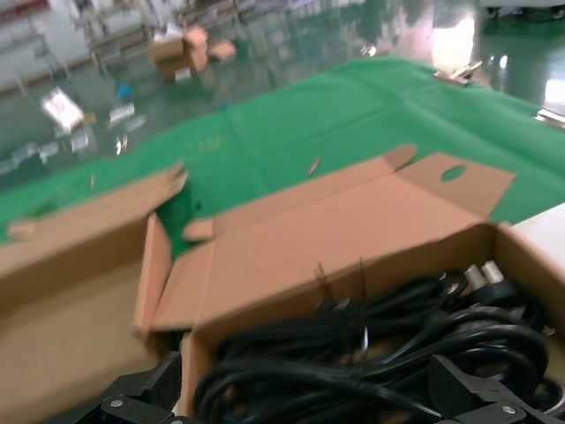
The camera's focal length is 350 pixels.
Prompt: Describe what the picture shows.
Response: Open cardboard boxes sit on a green surface, one holding bundled black cables, with a blurry, cluttered shiny green floor behind them.

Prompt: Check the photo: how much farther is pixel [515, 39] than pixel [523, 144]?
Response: About 2.169 m

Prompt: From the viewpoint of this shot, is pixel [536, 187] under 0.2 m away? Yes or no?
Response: No

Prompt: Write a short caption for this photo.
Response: Black cables in an open cardboard box

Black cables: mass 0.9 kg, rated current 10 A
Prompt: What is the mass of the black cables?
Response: 0.9 kg

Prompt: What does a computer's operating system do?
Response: It manages the computer's hardware and lets other programs run.

